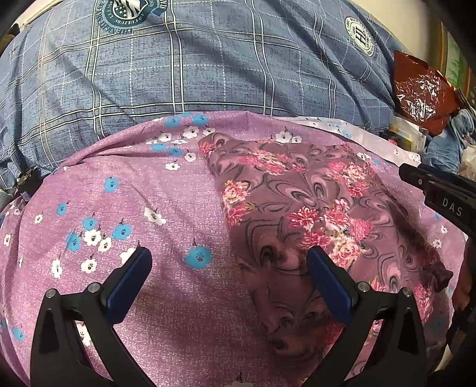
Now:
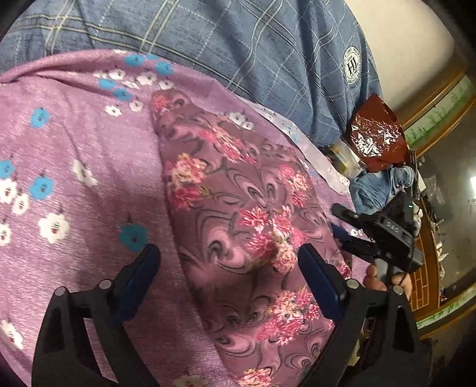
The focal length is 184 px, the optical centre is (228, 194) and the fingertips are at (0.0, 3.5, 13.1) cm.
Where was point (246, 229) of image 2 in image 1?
[296, 230]
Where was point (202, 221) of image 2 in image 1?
[251, 232]
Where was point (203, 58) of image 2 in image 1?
[229, 97]
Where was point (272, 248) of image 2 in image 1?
[326, 243]
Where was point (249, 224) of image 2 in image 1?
[297, 224]
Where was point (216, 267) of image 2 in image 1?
[270, 271]
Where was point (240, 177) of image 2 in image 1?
[282, 185]
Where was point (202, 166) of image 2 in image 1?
[244, 186]
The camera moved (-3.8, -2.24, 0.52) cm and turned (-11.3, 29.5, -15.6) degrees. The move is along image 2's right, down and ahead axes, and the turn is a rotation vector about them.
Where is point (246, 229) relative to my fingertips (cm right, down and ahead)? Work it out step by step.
Same point in image 1: (296, 230)
Lens distortion: small
With the camera's turn undone = (296, 230) rotated by (11.3, -29.5, 15.6) degrees = (192, 195)
Parallax in x = 192 - 246 = -54 px
Pixels from centre = 192 - 228 = -36 px
Depth = (focal length * move right - pixels from centre * move ahead) / parallax = (184 * (-3.8) - (-36) * 0.52) / (-54) = (-699.2 - (-18.72)) / (-54) = -680.48 / (-54) = 12.6 cm
Right of the camera = (x - centre x) * depth / focal length = (246 - 228) * 12.6 / 184 = 1.2 cm
Down from the camera = (y - centre y) * depth / focal length = (229 - 194) * 12.6 / 184 = 2.4 cm
From the fingertips = (right, down, depth) - fingertips = (1.2, 2.4, 12.6) - (0.0, 3.5, 13.1) = (1.2, -1.1, -0.5) cm
Between the fingers? maybe
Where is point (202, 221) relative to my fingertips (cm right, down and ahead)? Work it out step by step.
Same point in image 1: (251, 232)
Lens distortion: small
With the camera's turn undone = (251, 232) rotated by (11.3, -29.5, 15.6) degrees = (147, 188)
Parallax in x = 147 - 202 = -55 px
Pixels from centre = 147 - 228 = -81 px
Depth = (focal length * move right - pixels from centre * move ahead) / parallax = (184 * (-3.8) - (-81) * 0.52) / (-55) = (-699.2 - (-42.12)) / (-55) = -657.08 / (-55) = 11.9 cm
Right of the camera = (x - centre x) * depth / focal length = (202 - 228) * 11.9 / 184 = -1.7 cm
Down from the camera = (y - centre y) * depth / focal length = (221 - 194) * 11.9 / 184 = 1.7 cm
From the fingertips = (right, down, depth) - fingertips = (-1.7, 1.7, 11.9) - (0.0, 3.5, 13.1) = (-1.7, -1.8, -1.2) cm
Between the fingers? no
